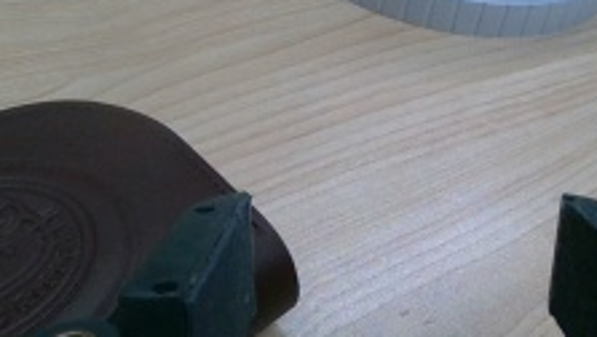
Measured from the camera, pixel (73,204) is 13 cm away.
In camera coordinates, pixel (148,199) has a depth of 13 cm.
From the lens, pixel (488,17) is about 24 cm away.
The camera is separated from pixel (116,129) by 15 cm.
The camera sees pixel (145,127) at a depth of 15 cm.
